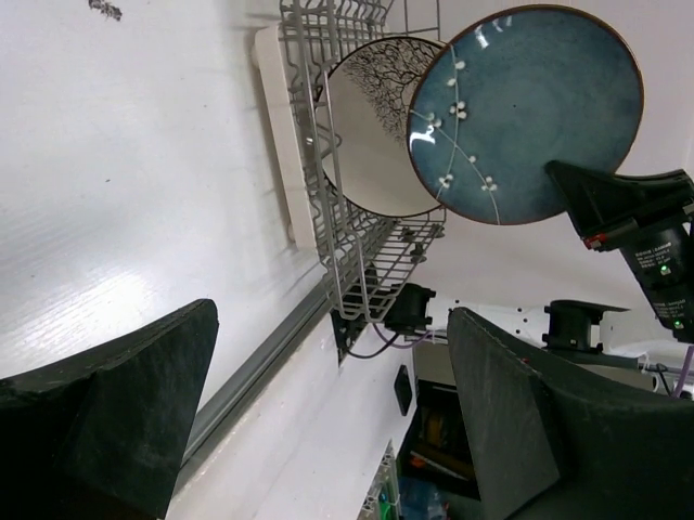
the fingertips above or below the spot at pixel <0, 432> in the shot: Above.
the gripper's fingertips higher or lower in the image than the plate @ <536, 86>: Lower.
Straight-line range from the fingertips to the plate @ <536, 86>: 35.3 cm.
